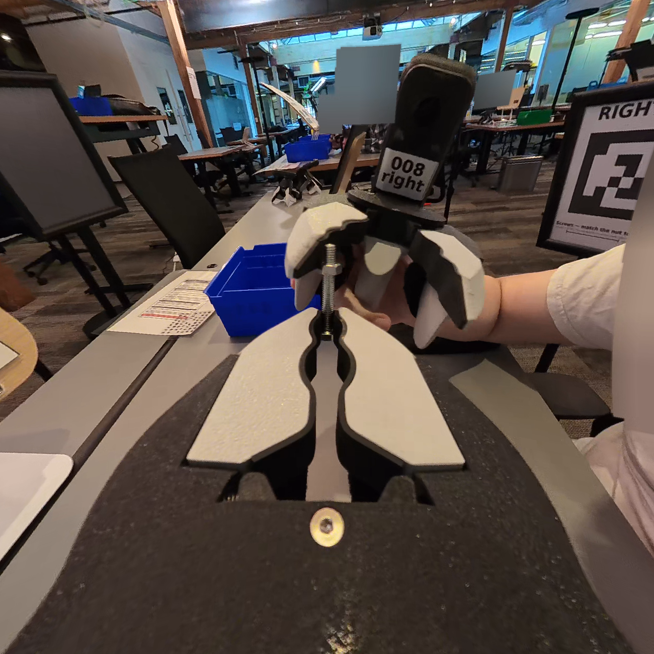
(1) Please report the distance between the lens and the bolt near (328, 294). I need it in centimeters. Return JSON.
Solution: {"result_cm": 12.4}
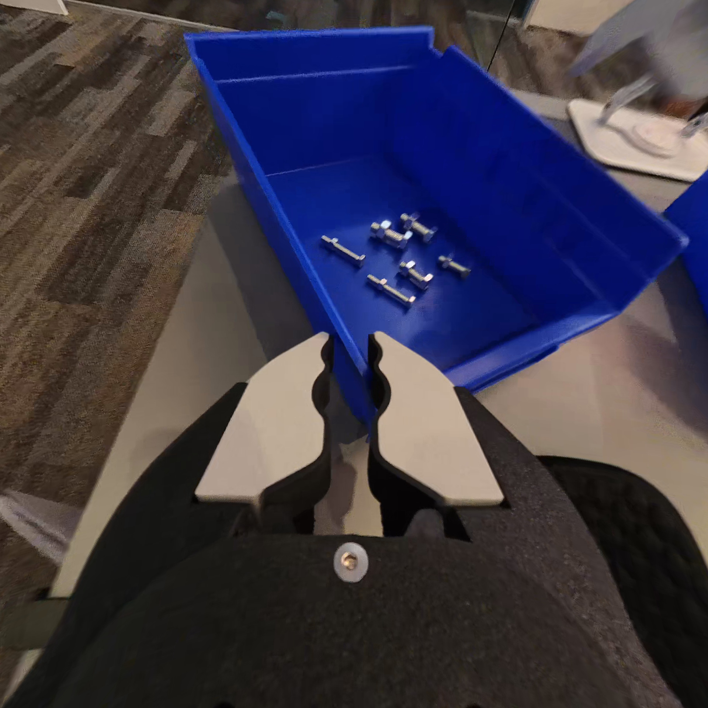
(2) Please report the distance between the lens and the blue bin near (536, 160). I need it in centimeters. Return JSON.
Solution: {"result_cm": 22.2}
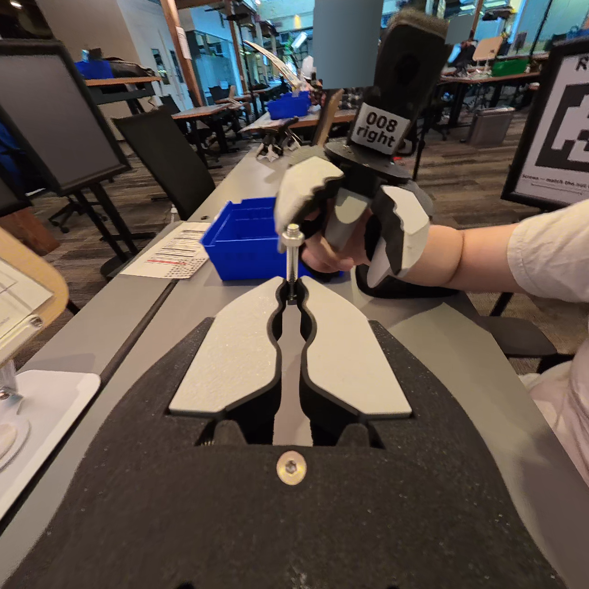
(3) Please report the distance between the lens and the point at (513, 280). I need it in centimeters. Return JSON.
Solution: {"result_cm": 33.1}
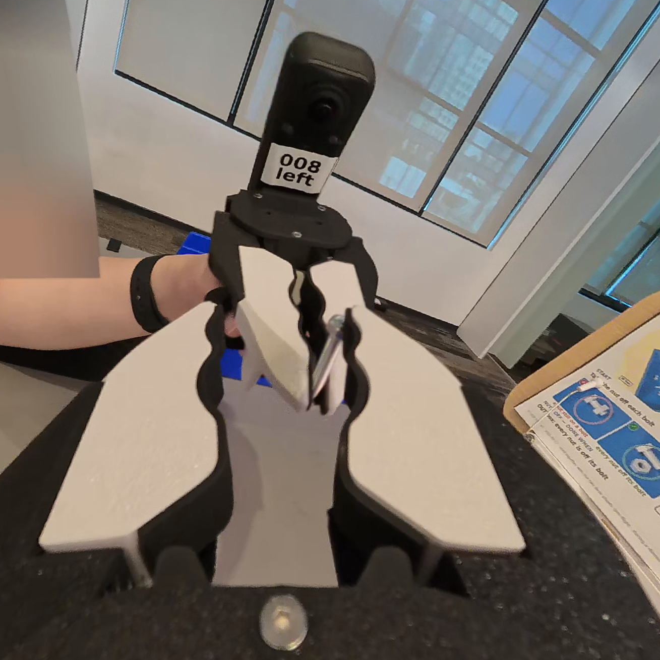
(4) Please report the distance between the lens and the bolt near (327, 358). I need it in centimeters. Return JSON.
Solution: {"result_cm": 15.3}
